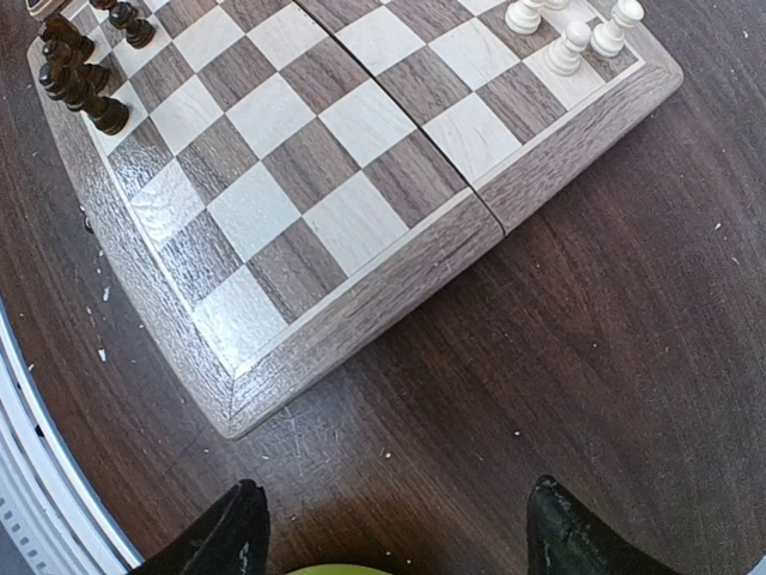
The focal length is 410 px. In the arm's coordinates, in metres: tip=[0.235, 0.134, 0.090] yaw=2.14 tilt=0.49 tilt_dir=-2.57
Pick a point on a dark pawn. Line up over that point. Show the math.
Dark pawn: at (93, 71)
Where the gripper would land: (395, 421)
Gap right in the picture ≈ -0.151 m
Gap up in the picture ≈ 0.171 m
Picture right, in the arm's axes = (cos(yaw), sin(yaw)) = (cos(2.14), sin(2.14)) = (-0.539, 0.842)
Picture up, in the arm's axes = (-sin(yaw), cos(yaw)) = (-0.842, -0.539)
Move = gap right × picture right + gap up × picture up = -0.151 × (-0.539, 0.842) + 0.171 × (-0.842, -0.539) = (-0.063, -0.219) m
New position = tip + move = (0.235, 0.134) + (-0.063, -0.219) = (0.172, -0.085) m
Length of the move = √((-0.063)² + (-0.219)²) = 0.228 m
Lined up to begin with (within 0.02 m)? 0.228 ≥ 0.02, so no
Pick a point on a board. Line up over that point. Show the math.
Board: at (317, 158)
Where the gripper would land: (395, 421)
Gap right in the picture ≈ -0.028 m
Gap up in the picture ≈ 0.110 m
Picture right, in the arm's axes = (cos(yaw), sin(yaw)) = (cos(2.14), sin(2.14)) = (-0.539, 0.842)
Picture up, in the arm's axes = (-sin(yaw), cos(yaw)) = (-0.842, -0.539)
Move = gap right × picture right + gap up × picture up = -0.028 × (-0.539, 0.842) + 0.110 × (-0.842, -0.539) = (-0.078, -0.083) m
New position = tip + move = (0.235, 0.134) + (-0.078, -0.083) = (0.157, 0.051) m
Length of the move = √((-0.078)² + (-0.083)²) = 0.114 m
Lined up to begin with (within 0.02 m)? 0.114 ≥ 0.02, so no
